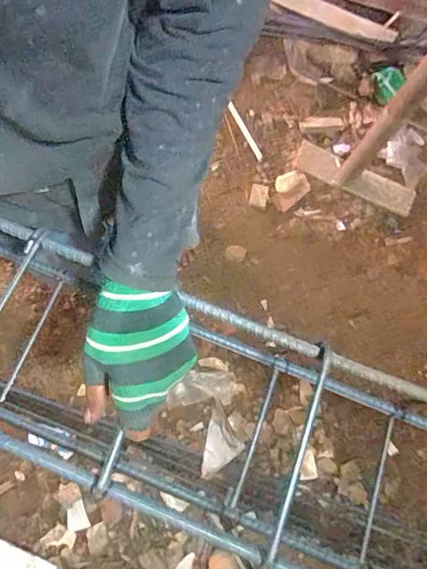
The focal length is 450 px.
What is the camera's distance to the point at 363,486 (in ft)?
4.269

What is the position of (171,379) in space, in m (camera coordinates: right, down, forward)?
(-0.039, 0.083, 0.396)

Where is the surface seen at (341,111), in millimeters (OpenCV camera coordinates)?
(421, -584, 1532)

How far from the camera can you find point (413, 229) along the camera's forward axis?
1464mm

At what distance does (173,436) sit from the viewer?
127.7 centimetres

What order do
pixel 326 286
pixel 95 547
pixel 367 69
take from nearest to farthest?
pixel 95 547 < pixel 326 286 < pixel 367 69

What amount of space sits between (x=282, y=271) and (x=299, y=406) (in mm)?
393

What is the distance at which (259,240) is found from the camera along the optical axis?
1.406m

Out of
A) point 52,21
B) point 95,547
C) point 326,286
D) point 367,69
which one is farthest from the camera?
point 367,69

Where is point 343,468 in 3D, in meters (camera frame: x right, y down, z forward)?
(0.350, 0.506, 1.318)

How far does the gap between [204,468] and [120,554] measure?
1.051 feet

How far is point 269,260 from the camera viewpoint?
139.2 centimetres

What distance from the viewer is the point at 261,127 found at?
1.471 metres

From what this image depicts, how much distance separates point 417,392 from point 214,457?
90.2cm

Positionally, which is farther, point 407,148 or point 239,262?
point 407,148

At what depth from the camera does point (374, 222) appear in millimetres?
1448

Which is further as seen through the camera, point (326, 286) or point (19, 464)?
point (326, 286)

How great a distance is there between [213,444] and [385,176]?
3.202 ft

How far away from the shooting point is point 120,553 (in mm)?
1216

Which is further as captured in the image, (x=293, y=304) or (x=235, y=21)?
(x=293, y=304)

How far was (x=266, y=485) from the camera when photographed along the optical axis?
1273 mm

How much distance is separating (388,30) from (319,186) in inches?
25.39

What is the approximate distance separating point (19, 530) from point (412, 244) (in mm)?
1409
